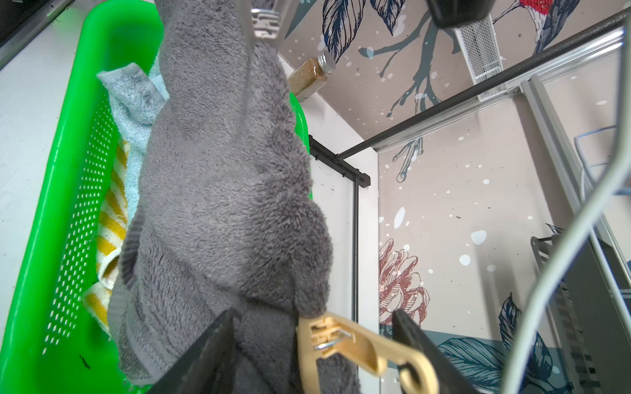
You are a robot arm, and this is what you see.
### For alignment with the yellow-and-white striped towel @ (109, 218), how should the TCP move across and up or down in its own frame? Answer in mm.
You'd move 207 mm to the left and 31 mm down.

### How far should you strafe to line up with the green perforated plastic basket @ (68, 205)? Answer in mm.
184 mm to the left.

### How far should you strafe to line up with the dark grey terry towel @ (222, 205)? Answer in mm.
45 mm to the left.

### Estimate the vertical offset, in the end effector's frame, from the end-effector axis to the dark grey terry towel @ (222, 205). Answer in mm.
The up/down move of the end effector in its own frame that lines it up with the dark grey terry towel @ (222, 205) is 36 mm up.

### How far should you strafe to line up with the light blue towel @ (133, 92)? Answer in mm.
158 mm to the left.

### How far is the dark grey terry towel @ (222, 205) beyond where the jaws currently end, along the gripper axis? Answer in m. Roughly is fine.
0.03 m forward.

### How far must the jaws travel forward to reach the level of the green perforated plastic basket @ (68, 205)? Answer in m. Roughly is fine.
Roughly 0.08 m ahead of the tips.

